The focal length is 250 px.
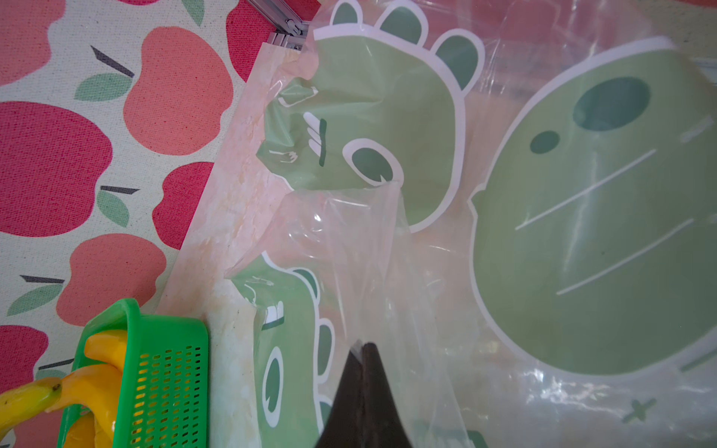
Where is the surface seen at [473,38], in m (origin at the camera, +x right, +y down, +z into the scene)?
(0.055, -0.080, 0.118)

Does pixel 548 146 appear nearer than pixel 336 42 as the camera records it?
Yes

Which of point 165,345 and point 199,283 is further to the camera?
point 199,283

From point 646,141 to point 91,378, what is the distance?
50.3 cm

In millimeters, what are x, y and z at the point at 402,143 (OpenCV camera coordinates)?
(25, -40, 142)

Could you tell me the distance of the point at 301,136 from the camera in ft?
0.549

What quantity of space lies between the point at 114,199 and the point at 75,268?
5.07 inches

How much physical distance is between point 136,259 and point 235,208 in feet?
0.869

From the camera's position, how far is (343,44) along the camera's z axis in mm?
137

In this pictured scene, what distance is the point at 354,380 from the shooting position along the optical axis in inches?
2.93

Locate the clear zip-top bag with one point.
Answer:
(582, 232)

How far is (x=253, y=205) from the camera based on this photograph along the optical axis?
35.1 cm

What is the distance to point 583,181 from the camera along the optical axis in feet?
0.301

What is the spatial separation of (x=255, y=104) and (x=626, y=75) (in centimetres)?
42.4

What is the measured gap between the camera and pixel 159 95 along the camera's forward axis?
1.282 ft

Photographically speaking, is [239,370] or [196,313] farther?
[196,313]

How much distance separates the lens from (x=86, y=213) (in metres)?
0.400

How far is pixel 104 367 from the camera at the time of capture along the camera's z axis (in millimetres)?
303
